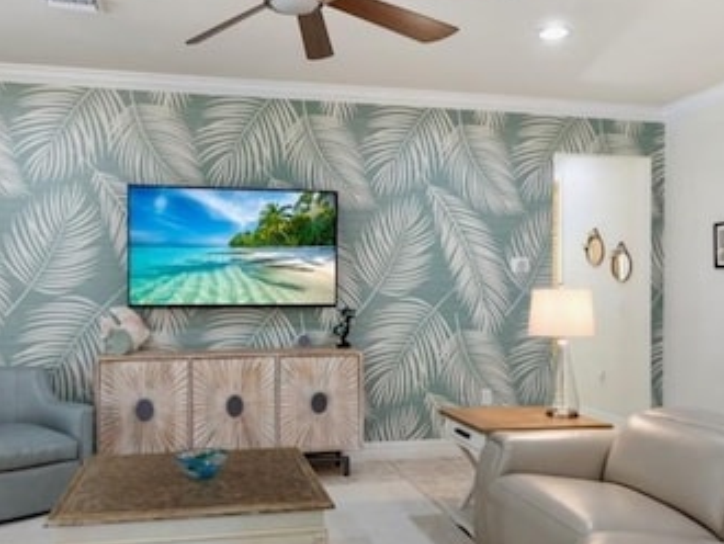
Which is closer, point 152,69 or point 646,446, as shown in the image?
point 646,446

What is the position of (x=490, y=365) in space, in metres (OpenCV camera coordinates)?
(1.00, 0.73, 5.18)

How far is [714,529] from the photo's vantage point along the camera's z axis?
7.66ft

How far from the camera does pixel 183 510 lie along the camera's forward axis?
2.40 metres

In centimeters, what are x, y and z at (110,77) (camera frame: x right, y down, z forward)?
(-173, -133, 452)

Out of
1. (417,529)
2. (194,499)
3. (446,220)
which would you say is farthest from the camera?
(446,220)

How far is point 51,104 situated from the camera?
446cm

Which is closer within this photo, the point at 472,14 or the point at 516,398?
the point at 472,14

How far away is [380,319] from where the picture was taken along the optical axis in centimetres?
500

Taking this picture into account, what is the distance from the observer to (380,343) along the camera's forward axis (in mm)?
4991

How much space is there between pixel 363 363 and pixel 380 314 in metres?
0.48

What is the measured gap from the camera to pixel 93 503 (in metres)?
2.43

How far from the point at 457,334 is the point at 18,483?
10.3ft

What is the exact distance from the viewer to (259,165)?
189 inches

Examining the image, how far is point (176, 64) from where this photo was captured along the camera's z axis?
14.2 ft

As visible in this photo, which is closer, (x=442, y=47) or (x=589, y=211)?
(x=442, y=47)

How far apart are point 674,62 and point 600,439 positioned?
2.64 m

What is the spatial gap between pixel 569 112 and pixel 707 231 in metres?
1.38

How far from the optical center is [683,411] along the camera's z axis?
2.87 metres

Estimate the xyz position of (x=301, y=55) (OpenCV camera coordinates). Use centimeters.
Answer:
(-38, -136, 418)

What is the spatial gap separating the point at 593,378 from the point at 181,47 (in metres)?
4.56

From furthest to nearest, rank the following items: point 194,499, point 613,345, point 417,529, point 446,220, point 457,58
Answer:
point 613,345
point 446,220
point 457,58
point 417,529
point 194,499

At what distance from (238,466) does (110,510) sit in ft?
2.30
